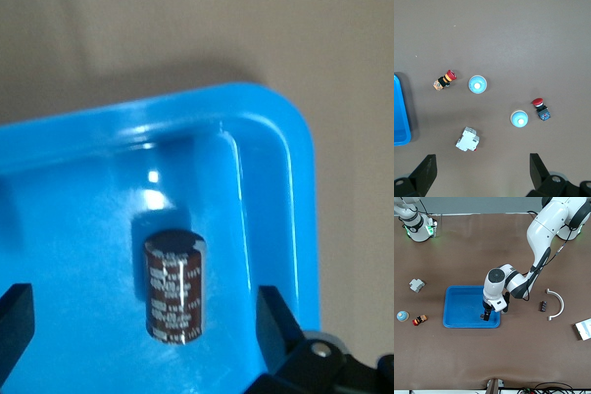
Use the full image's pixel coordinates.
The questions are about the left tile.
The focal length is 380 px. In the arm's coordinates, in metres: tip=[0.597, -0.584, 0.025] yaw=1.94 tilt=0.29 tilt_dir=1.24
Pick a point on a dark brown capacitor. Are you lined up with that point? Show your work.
Dark brown capacitor: at (175, 289)
Where the gripper would land: (134, 268)
Gap right in the image: about 0.014 m
Gap up in the image: about 0.004 m
Image right, in the arm's axes = (cos(yaw), sin(yaw)) = (cos(1.94), sin(1.94)) = (-0.361, 0.933)
Image up, in the arm's axes = (-sin(yaw), cos(yaw)) = (-0.933, -0.361)
Move = gap right * image right + gap up * image up = 0.014 * (-0.361, 0.933) + 0.004 * (-0.933, -0.361) = (-0.009, 0.012) m
Target = tip + move = (0.597, -0.584) + (-0.009, 0.012) = (0.588, -0.572) m
Length of the move = sqrt((-0.009)^2 + 0.012^2) = 0.015 m
Lined up (within 0.02 m)? 0.015 < 0.02, so yes
